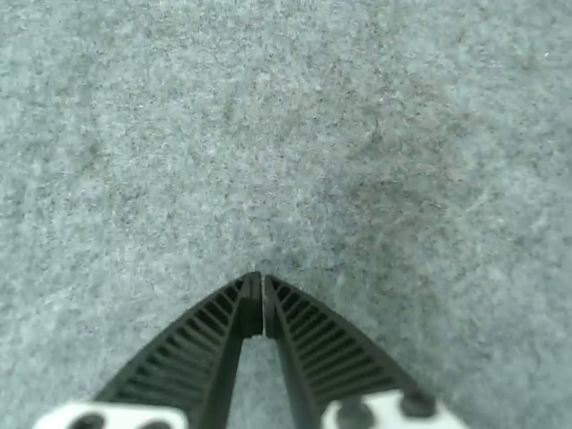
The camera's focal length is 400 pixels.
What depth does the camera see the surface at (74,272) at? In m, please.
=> About 0.153 m.
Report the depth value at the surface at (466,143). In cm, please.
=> Close to 17.6 cm.
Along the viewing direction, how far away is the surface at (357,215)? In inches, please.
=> I'd estimate 6.5 in.
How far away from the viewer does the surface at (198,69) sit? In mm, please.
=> Estimated at 180 mm.
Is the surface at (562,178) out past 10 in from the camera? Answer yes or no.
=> no
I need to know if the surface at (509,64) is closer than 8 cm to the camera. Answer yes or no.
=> no
